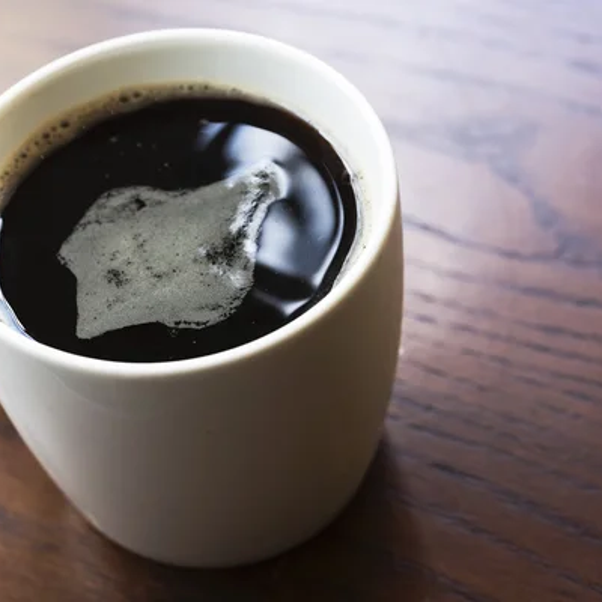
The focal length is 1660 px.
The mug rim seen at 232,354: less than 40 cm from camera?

yes

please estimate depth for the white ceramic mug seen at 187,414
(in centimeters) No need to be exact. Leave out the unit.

29

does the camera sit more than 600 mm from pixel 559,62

no

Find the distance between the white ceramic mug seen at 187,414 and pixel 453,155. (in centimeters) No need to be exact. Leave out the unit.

15

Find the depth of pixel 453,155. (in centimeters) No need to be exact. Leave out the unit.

41

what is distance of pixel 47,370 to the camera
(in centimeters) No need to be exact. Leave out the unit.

29

